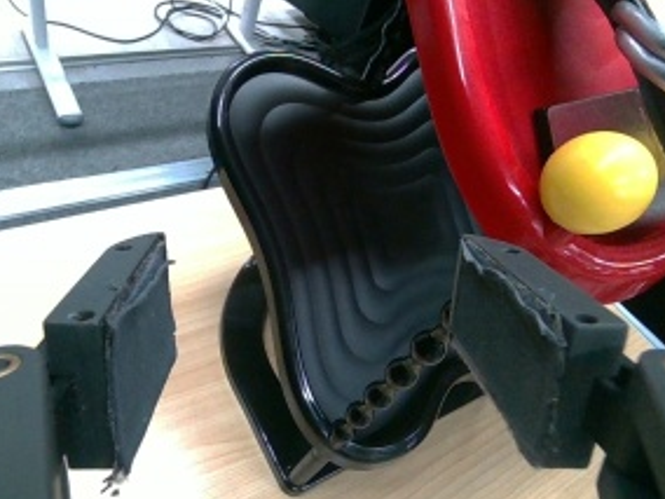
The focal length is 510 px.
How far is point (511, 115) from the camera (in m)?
0.18
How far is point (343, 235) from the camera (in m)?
0.38
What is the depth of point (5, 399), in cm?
6.4
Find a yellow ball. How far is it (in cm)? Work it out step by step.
Location: (600, 169)
Edges: (599, 132), (599, 233)
Apparent span = 233 - 132 = 101 px
Real span ~ 3.0 cm
Depth = focal length * real span / apparent span = 510 * 3.0 / 101 = 15.1 cm
